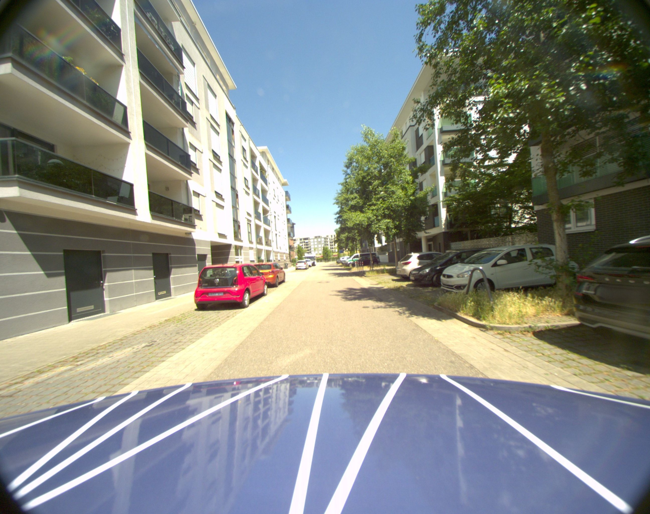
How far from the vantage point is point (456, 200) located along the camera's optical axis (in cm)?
1697

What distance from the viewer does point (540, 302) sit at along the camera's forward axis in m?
5.55

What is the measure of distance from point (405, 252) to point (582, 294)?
27.9 m

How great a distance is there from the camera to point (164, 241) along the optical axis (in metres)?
10.7

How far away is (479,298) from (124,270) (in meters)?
11.8

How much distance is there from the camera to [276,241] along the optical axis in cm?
3525

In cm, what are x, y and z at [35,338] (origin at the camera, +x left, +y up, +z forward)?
(727, -198, 571)

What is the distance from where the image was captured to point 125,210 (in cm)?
813

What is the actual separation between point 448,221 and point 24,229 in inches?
915

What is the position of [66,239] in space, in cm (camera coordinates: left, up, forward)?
(754, 57, 662)

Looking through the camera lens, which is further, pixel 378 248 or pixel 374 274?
pixel 378 248

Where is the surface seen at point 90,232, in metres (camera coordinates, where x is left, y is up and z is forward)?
(7.57, 0.87, 7.32)

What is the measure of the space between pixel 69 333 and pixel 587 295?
10887 millimetres

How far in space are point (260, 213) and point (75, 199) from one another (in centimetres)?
2130

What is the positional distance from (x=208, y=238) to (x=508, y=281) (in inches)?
605

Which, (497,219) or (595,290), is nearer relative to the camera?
(595,290)

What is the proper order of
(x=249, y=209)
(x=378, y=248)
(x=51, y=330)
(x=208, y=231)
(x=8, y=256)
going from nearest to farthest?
(x=8, y=256) < (x=51, y=330) < (x=208, y=231) < (x=249, y=209) < (x=378, y=248)

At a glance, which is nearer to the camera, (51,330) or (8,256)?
(8,256)

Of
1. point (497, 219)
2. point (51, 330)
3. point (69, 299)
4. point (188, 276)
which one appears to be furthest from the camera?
point (497, 219)

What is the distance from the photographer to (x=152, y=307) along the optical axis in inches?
359

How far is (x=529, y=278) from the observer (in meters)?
6.77

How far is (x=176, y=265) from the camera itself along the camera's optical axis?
1142 cm

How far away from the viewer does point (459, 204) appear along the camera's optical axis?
1777 centimetres
